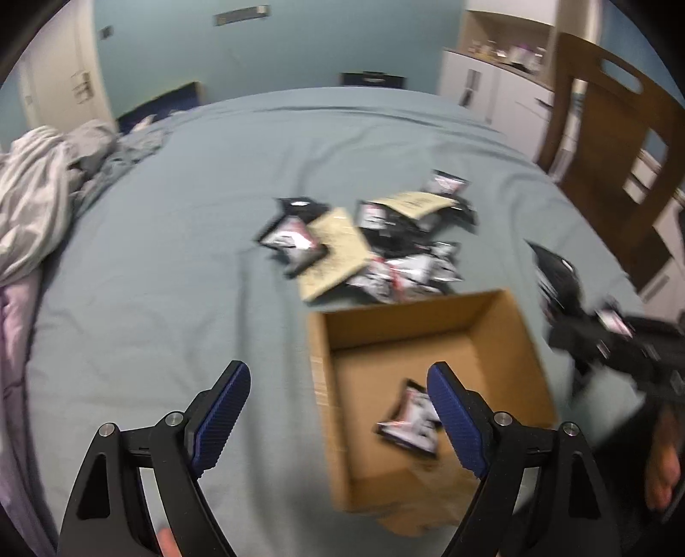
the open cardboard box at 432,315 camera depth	22.0 cm
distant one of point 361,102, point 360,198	Point 361,102
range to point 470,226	34.7 cm
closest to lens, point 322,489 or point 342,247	Point 322,489
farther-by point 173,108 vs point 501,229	78.0 cm
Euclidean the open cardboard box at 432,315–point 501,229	24.7 cm
